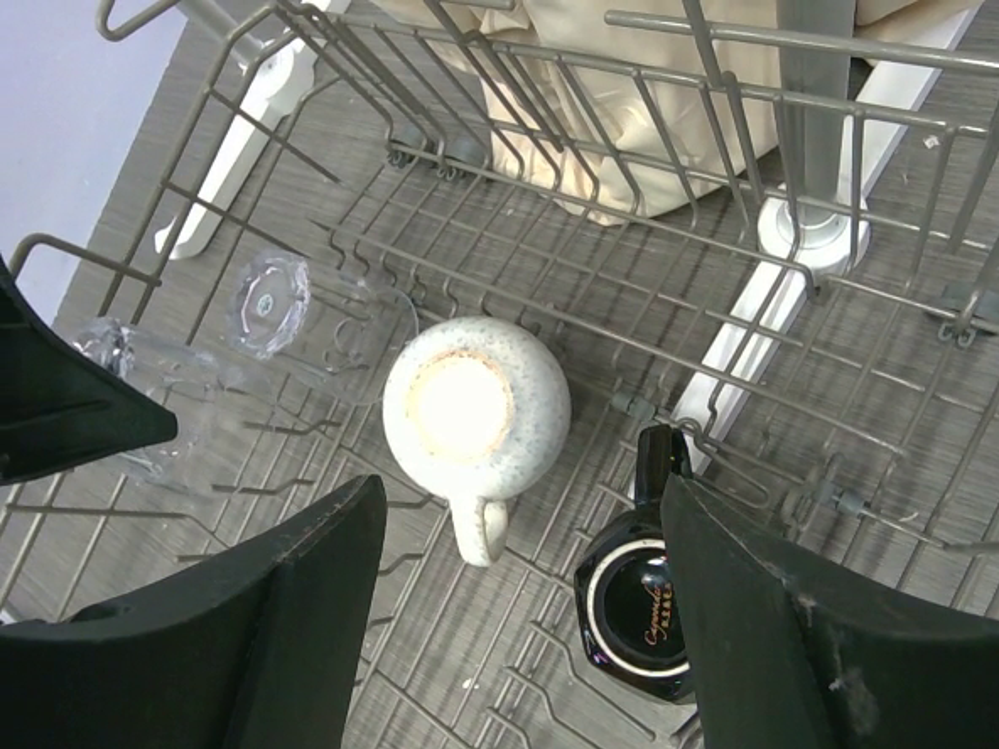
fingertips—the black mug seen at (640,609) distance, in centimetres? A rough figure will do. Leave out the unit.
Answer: 10
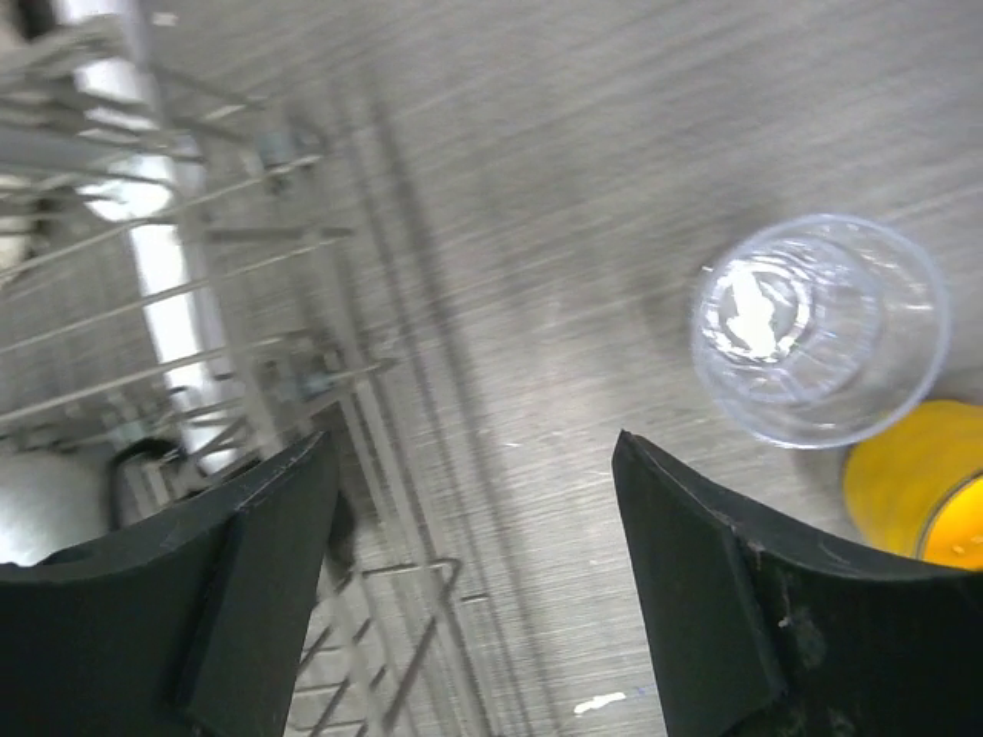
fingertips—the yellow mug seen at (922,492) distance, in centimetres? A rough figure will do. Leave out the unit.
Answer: 20
